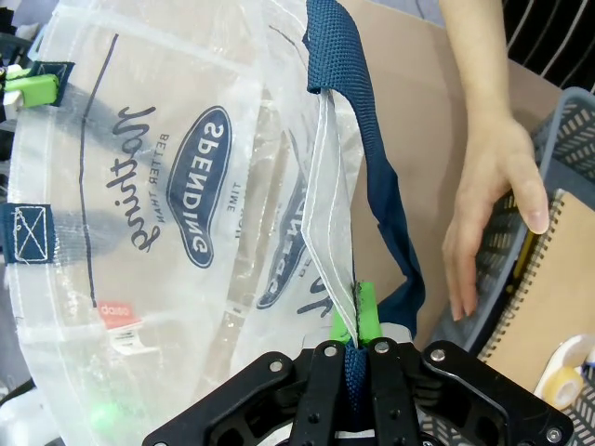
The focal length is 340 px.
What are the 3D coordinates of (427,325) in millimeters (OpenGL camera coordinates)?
(136, -101, -328)

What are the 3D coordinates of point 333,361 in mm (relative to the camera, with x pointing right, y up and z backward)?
(11, -41, -99)

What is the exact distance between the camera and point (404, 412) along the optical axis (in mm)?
73

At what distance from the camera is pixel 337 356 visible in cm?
10.2

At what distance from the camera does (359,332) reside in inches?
4.65

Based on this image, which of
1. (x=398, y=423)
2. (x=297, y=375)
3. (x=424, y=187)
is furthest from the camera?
(x=424, y=187)

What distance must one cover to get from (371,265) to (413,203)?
7.7 cm

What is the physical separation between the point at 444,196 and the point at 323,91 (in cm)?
26.4

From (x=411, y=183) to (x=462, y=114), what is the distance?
0.101 metres

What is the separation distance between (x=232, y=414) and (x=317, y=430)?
2.5 centimetres

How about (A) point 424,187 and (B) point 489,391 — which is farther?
(A) point 424,187

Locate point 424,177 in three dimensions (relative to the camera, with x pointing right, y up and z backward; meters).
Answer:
(0.132, 0.054, -0.334)

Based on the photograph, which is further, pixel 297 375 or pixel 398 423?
pixel 297 375

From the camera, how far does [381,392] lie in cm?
8.1

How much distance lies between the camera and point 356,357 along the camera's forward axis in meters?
0.104

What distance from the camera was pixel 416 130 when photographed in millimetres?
334

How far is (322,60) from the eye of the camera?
109 millimetres

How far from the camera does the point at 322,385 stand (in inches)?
3.52

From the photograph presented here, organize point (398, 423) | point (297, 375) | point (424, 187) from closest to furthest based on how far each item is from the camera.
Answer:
point (398, 423) → point (297, 375) → point (424, 187)

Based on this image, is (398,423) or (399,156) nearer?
(398,423)

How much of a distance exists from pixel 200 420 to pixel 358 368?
0.171 feet

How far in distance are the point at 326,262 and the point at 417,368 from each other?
48 millimetres

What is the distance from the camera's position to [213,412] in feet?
0.266
